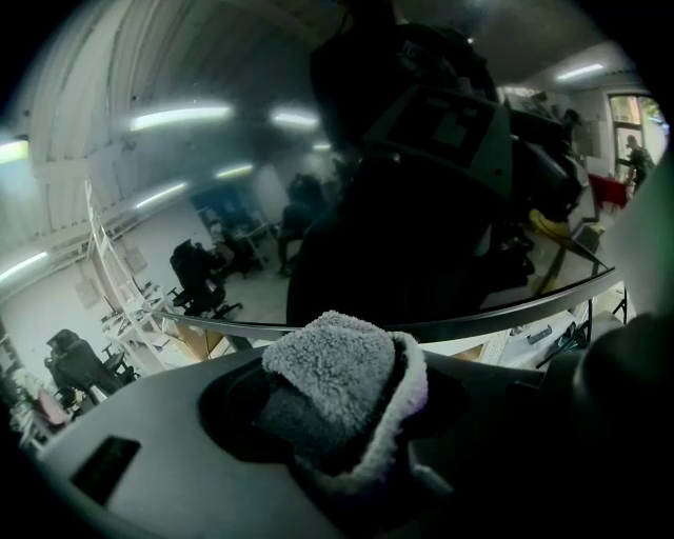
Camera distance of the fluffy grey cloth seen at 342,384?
6.2 centimetres
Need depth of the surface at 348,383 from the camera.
6.3 centimetres
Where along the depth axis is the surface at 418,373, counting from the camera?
6.3 centimetres
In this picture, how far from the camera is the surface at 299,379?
6.3 centimetres
